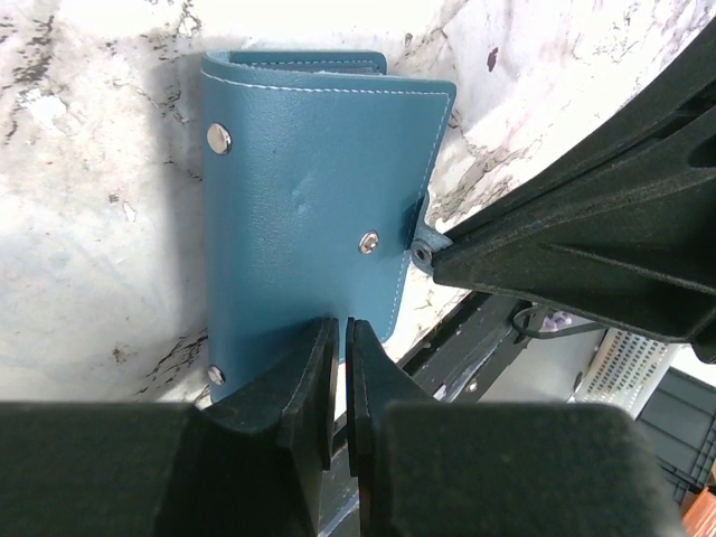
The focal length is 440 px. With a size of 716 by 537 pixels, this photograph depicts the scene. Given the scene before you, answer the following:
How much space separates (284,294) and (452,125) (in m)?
0.114

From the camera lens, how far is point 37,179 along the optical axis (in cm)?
8.9

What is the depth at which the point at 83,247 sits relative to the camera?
10.1 cm

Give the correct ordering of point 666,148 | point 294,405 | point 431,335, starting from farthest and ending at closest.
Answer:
point 431,335 → point 666,148 → point 294,405

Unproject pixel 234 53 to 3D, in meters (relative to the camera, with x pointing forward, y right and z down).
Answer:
(0.107, -0.031, -0.054)

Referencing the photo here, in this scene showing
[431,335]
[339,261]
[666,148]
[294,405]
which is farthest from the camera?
[431,335]

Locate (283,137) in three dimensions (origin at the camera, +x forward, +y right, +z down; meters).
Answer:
(0.100, -0.018, -0.031)

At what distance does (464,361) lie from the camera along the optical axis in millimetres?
331

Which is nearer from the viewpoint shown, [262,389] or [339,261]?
[262,389]

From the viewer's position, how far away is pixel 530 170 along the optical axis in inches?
10.74

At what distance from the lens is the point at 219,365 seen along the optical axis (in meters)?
0.130

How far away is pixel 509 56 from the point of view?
0.202m

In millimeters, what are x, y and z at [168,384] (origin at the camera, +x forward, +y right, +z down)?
(136, -60, 34)

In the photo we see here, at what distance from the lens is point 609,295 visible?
0.467 feet

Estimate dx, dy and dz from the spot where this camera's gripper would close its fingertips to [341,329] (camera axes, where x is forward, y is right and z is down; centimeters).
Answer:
(0.5, 0.0, 0.1)

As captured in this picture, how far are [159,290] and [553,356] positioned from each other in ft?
1.828

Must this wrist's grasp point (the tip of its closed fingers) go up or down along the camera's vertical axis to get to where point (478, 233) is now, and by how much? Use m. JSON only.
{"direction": "up", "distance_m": 0.032}

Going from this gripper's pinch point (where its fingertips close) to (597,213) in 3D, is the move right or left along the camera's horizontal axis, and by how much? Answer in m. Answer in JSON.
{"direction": "right", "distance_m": 0.072}

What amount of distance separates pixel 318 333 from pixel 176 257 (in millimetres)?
45

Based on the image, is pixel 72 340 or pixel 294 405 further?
pixel 72 340

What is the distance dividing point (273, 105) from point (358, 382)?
62 millimetres

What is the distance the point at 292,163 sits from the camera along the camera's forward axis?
0.346 feet

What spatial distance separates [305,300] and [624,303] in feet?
0.337

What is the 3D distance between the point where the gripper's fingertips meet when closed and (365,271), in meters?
0.021

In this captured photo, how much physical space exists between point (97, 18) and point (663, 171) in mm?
128

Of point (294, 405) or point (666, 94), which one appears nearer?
point (294, 405)

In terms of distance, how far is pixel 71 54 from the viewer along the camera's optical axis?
0.085 m
